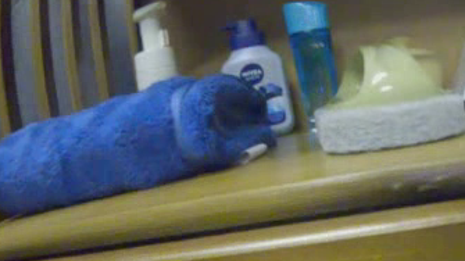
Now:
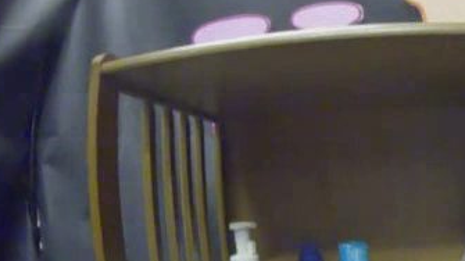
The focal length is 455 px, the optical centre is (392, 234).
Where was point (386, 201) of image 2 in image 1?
out of view
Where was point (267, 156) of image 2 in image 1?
out of view
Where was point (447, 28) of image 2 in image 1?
out of view
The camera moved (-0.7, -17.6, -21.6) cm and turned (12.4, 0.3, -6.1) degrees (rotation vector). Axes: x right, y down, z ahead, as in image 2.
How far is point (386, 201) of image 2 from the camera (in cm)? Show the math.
Same point in image 1: out of view, so can't triangulate
Depth by eye ≈ 69.4 cm
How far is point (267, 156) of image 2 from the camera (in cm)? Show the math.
Same point in image 1: out of view, so can't triangulate
Depth by eye ≈ 68.0 cm
